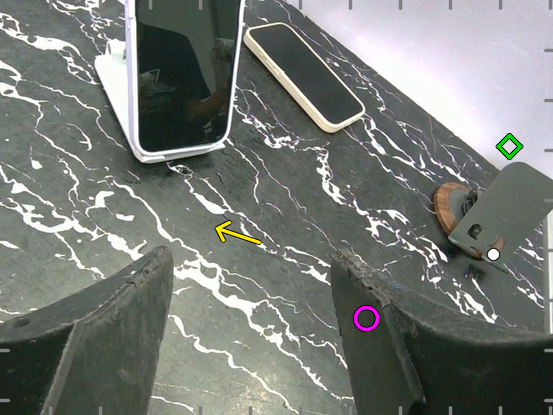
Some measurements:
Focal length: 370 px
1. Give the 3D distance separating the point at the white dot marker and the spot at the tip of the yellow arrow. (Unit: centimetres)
29.3 cm.
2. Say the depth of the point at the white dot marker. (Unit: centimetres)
39.4 cm.
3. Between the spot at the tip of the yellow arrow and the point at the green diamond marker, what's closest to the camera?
The spot at the tip of the yellow arrow.
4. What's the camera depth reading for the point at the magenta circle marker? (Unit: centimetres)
10.2 cm.
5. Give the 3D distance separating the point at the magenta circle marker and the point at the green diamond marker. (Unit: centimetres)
53.8 cm.
